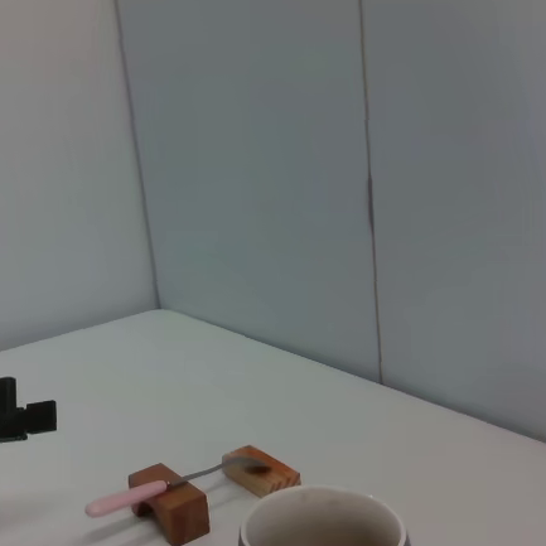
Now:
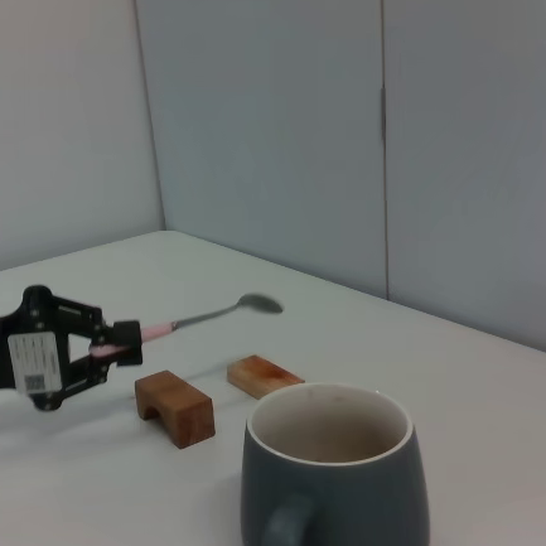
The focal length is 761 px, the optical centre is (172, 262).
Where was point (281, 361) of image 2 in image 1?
[275, 451]
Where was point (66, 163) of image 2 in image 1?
[60, 244]
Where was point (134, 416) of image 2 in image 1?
[127, 511]
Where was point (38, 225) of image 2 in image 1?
[32, 305]
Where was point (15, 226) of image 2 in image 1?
[10, 307]
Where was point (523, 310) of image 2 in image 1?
[515, 399]
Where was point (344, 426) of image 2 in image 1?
[338, 532]
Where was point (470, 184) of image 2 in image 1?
[457, 273]
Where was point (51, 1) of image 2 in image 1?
[47, 90]
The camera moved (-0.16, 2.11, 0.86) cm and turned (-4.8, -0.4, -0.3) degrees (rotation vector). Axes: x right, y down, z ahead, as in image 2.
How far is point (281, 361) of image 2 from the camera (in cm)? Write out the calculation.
In image 1: (275, 451)
Lens distortion: small
Corrected for the turn = (275, 451) rotated by (4.8, 0.4, 0.3) degrees = (278, 385)
Parallax in y = 385 − 361 = 24 px
Pixels from centre = 385 − 262 = 123 px
Depth = (focal length × move down − pixels from centre × move ahead) / parallax = (761 × 2.11 − 123 × 0.86) / 24 = (1605.71 − 105.78) / 24 = 1499.93 / 24 = 62.5 cm
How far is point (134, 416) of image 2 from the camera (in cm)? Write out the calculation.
In image 1: (127, 511)
Lens distortion: small
Corrected for the turn = (127, 511) rotated by (4.8, 0.4, 0.3) degrees = (132, 442)
Parallax in y = 442 − 416 = 26 px
Pixels from centre = 442 − 262 = 180 px
Depth = (focal length × move down − pixels from centre × move ahead) / parallax = (761 × 2.11 − 180 × 0.86) / 26 = (1605.71 − 154.8) / 26 = 1450.91 / 26 = 55.8 cm
